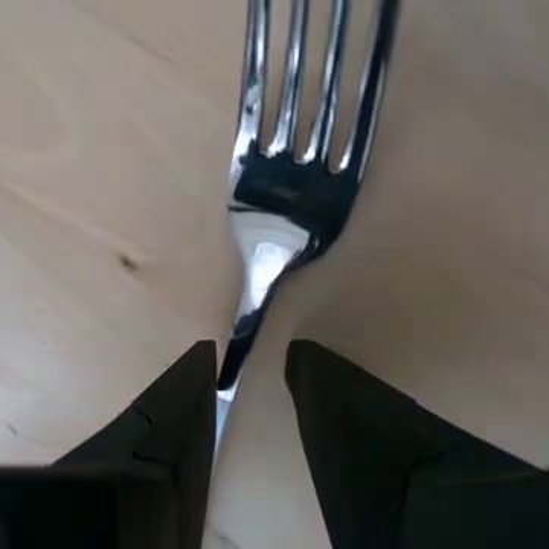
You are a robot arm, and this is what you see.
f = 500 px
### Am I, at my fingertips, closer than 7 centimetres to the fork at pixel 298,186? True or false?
true

